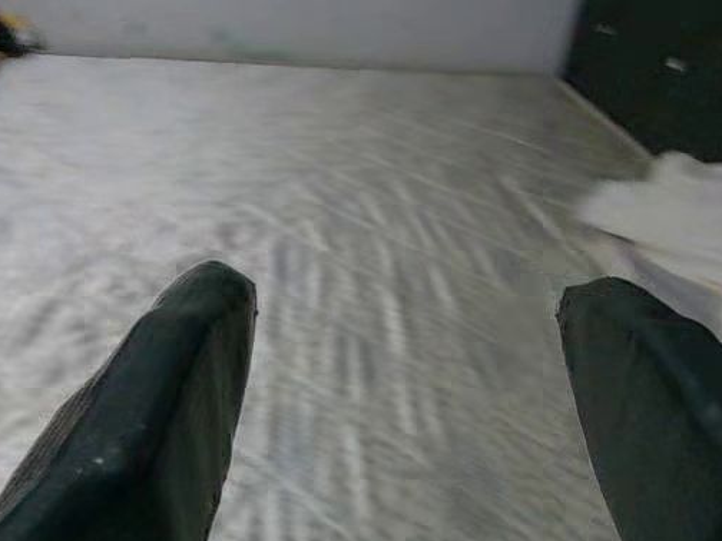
how much farther the spot at pixel 68,130 is than the spot at pixel 454,238 ... 18.4cm
deeper of the spot at pixel 58,382 and the spot at pixel 9,296 ... the spot at pixel 9,296
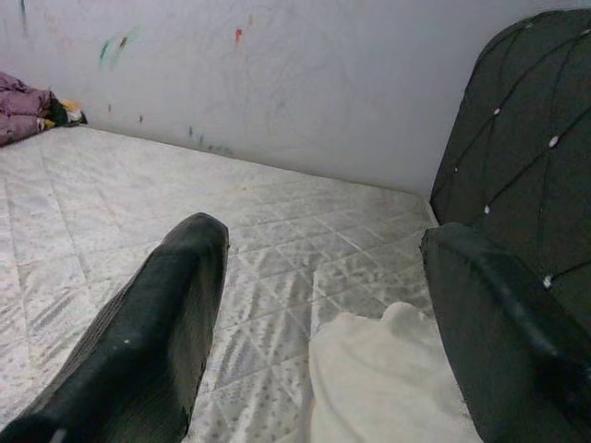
how much farther the spot at pixel 358,67 is than the spot at pixel 291,347 ... 51.5cm
deeper of the spot at pixel 197,72 and the spot at pixel 354,285 ... the spot at pixel 197,72
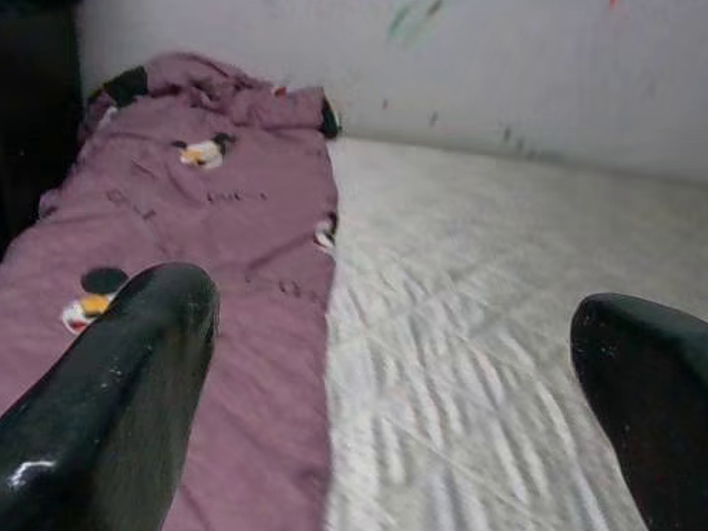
how much farther the spot at pixel 435,3 is than the spot at pixel 264,218 ... 36.4cm
deeper of the spot at pixel 292,346 and the spot at pixel 289,508 ... the spot at pixel 292,346
